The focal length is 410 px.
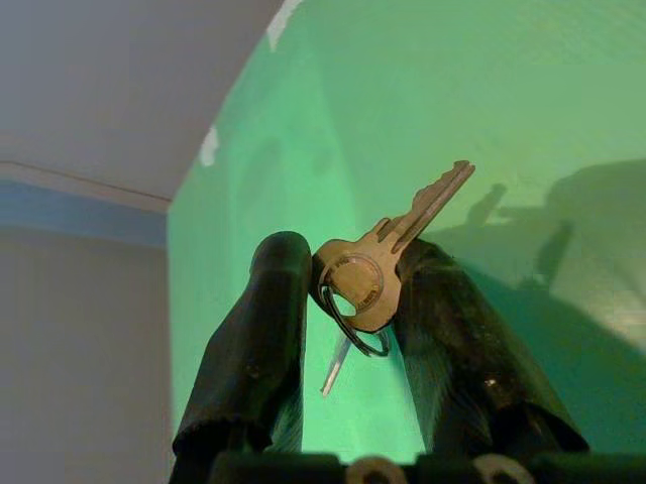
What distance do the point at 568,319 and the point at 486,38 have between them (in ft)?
0.383

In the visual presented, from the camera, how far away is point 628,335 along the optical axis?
103 millimetres

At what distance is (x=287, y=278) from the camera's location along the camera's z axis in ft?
0.249

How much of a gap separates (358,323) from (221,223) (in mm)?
303

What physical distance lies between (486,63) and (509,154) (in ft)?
0.153

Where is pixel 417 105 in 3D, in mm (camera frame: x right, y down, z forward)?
(44, -62, 192)

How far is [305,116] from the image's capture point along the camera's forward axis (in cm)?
28.6

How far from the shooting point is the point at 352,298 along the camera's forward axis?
9.4 cm

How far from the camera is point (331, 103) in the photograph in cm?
26.2

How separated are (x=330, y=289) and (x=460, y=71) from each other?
127mm

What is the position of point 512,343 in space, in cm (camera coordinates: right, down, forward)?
(3.0, 1.6, 6.4)

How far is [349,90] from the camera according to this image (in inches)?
9.73

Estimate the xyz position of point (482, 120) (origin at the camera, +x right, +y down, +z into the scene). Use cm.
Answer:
(6.1, -4.5, 15.6)

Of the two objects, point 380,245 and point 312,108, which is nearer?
point 380,245

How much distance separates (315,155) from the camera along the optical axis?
10.30 inches

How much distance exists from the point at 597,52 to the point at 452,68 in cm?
6.0

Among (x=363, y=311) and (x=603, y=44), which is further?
(x=603, y=44)

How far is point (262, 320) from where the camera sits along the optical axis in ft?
0.218

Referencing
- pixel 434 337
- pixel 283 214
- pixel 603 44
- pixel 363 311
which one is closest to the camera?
pixel 434 337

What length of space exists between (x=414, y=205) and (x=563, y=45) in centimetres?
8.7

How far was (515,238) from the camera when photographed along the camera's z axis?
130mm

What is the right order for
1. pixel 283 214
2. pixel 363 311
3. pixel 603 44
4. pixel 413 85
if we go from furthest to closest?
pixel 283 214
pixel 413 85
pixel 603 44
pixel 363 311

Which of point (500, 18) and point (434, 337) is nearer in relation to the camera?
point (434, 337)
